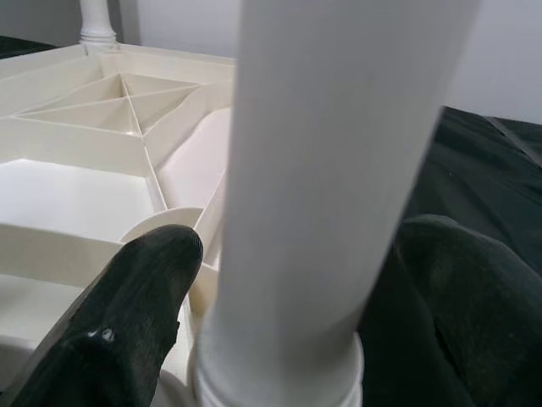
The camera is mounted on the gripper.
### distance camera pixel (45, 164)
Its depth is about 0.238 m.

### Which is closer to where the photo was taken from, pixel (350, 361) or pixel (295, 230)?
Pixel (295, 230) is closer.

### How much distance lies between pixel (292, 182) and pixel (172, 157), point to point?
Approximately 0.226 m.

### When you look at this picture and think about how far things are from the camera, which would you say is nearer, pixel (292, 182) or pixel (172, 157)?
That would be pixel (292, 182).

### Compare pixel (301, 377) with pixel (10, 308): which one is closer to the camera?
Pretty sure it's pixel (301, 377).

